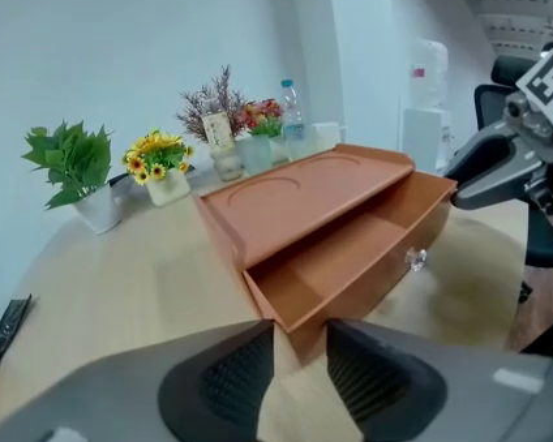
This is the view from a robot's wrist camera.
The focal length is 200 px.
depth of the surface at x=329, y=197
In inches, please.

6.1 inches.

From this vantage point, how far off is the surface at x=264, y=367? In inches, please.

3.4 inches.

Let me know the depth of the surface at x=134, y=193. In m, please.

0.587 metres.

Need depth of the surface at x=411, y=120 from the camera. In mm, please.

1067 millimetres.

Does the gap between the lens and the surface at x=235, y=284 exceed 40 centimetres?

Nope.

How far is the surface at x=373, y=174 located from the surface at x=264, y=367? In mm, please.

184 millimetres.

